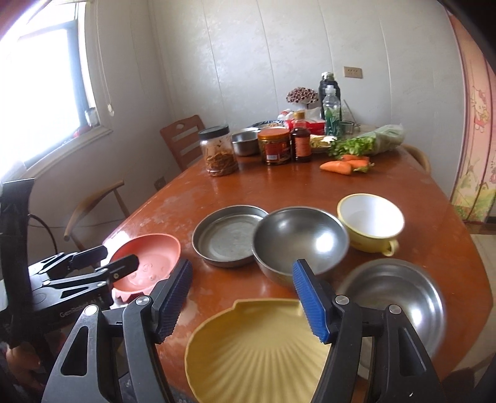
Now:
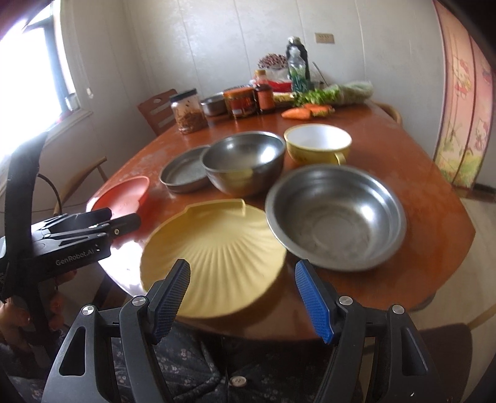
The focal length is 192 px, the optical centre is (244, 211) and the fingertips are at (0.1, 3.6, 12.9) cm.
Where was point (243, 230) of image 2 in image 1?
[298, 332]
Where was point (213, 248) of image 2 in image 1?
[266, 349]
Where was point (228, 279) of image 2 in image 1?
[283, 384]
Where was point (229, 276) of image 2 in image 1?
[285, 380]
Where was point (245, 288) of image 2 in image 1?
[301, 395]
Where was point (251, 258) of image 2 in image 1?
[307, 362]
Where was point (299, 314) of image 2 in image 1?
out of view
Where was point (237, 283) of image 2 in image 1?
[293, 389]
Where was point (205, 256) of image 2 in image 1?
[257, 357]
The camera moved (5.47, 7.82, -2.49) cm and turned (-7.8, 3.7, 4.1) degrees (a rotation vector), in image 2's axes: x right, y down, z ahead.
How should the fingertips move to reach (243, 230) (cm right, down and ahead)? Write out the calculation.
Match in image 1: (298, 332)
Lens distortion: too large to triangulate
Estimated depth ≈ 21.4 cm
Right of the camera = (x − centre x) × depth ÷ focal length = (243 − 244) × 21.4 ÷ 192 = -0.1 cm
Down from the camera = (y − centre y) × depth ÷ focal length = (230 − 211) × 21.4 ÷ 192 = 2.1 cm
Offset = (right, down, depth) − fingertips = (-0.1, 2.1, 21.4) − (0.1, 3.6, 12.9) = (-0.2, -1.5, 8.5) cm
Would closing now pinch that exact spot? no
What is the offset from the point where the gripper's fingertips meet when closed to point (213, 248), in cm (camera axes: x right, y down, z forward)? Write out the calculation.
Match in image 1: (266, 349)
Lens distortion: too large to triangulate
Estimated depth ≈ 20.4 cm
Right of the camera = (x − centre x) × depth ÷ focal length = (213 − 244) × 20.4 ÷ 192 = -3.3 cm
Down from the camera = (y − centre y) × depth ÷ focal length = (248 − 211) × 20.4 ÷ 192 = 3.9 cm
Offset = (right, down, depth) − fingertips = (-3.3, 3.9, 20.4) − (0.1, 3.6, 12.9) = (-3.4, 0.3, 7.5) cm
Would closing now pinch that exact spot? no
